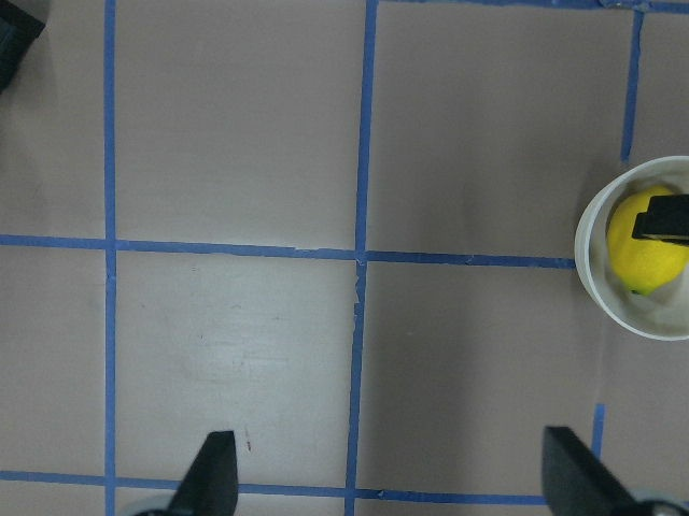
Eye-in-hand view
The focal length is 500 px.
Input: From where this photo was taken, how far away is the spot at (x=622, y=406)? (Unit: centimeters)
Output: Estimated at 50.2 centimeters.
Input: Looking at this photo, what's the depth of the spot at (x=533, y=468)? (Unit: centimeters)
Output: 51.2 centimeters, roughly.
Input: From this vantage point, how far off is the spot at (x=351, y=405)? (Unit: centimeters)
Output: 50.6 centimeters from the camera.
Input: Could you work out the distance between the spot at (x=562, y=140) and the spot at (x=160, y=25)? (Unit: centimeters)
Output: ~37.8 centimeters
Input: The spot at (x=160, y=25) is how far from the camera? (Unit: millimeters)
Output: Depth: 450 millimeters.
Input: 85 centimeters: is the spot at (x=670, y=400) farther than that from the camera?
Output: no
